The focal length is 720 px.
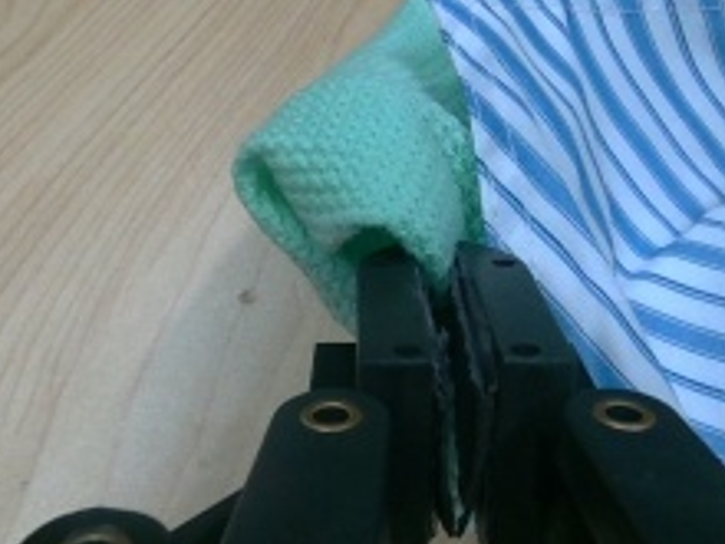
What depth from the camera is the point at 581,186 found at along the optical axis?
5.06 inches

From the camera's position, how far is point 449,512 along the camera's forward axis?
0.288 feet

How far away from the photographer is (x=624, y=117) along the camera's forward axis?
0.467 ft

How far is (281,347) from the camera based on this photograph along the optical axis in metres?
0.167

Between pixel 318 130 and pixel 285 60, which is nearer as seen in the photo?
pixel 318 130

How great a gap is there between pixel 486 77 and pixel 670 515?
85mm

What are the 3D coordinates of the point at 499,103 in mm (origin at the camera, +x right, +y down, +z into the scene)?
(23, -28, 123)

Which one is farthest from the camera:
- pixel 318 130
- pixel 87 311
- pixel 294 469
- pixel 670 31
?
pixel 87 311

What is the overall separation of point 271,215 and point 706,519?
8.5cm

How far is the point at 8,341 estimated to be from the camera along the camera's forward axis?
0.167m

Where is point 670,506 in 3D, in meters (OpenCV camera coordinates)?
(0.027, 0.021, 0.061)

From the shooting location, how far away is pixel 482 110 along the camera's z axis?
12.2cm

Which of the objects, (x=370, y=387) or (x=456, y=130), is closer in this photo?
(x=370, y=387)

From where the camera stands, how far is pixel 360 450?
70 mm

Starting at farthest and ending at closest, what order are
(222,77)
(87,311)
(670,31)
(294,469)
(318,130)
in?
(222,77) > (87,311) > (670,31) > (318,130) > (294,469)

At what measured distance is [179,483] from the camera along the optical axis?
151mm

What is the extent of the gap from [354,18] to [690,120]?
4.48 inches

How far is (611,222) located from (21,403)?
131mm

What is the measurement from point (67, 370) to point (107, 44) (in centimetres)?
10.4

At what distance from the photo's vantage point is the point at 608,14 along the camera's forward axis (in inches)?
5.69

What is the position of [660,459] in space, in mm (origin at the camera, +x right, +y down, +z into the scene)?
(29, 18, 67)

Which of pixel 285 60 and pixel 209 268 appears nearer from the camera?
pixel 209 268

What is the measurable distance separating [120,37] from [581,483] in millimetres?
197
